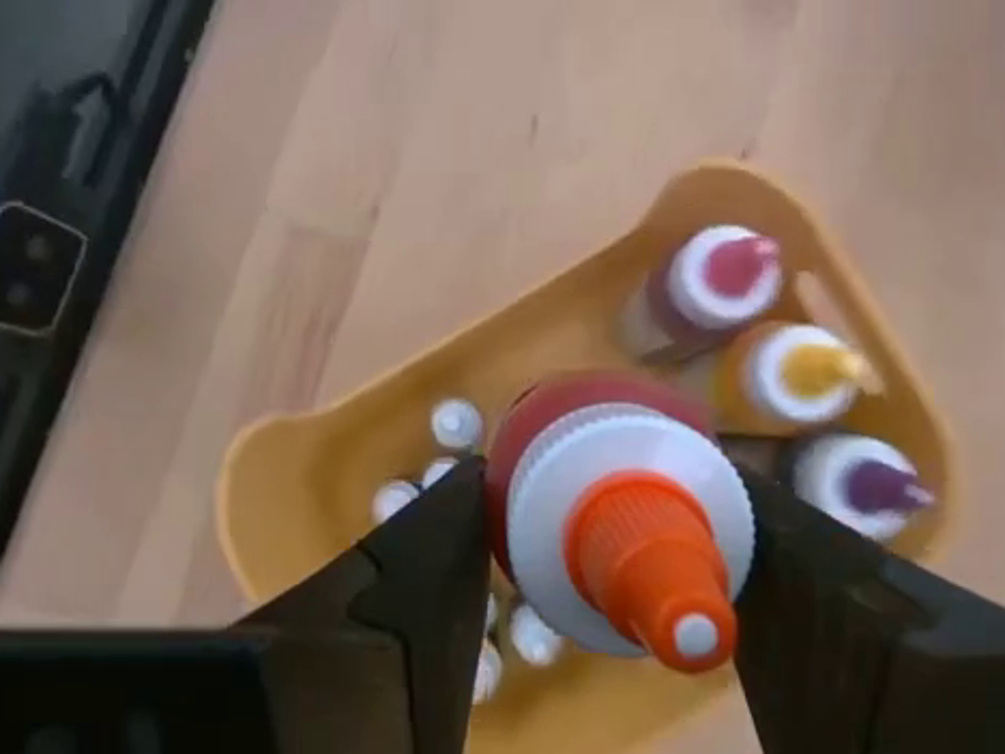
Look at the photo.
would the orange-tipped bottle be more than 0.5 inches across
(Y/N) Y.
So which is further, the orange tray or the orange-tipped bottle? For the orange tray versus the orange-tipped bottle, the deeper object is the orange tray.
